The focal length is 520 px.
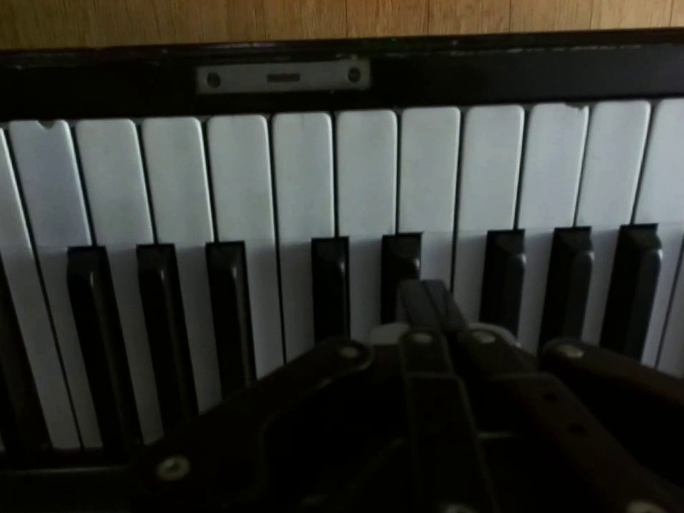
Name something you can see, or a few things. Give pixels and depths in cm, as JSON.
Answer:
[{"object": "black key", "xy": [400, 257], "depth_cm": 20.3}]

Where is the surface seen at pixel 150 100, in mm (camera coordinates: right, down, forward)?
(-75, -61, 202)

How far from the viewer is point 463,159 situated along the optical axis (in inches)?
7.85

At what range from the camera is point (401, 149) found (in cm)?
19.6

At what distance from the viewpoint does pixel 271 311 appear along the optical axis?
216 millimetres

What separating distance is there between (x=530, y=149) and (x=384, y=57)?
0.215ft

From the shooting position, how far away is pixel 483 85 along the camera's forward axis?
0.206 metres

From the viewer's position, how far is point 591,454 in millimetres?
82

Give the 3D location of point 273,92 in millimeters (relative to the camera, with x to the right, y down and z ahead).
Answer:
(-27, -64, 204)

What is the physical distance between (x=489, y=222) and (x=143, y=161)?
0.135m

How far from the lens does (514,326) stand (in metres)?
0.215

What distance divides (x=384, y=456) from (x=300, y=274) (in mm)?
124

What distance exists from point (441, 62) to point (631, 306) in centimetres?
12.3

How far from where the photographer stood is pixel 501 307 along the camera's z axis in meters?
0.212

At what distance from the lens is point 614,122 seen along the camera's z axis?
0.650 feet
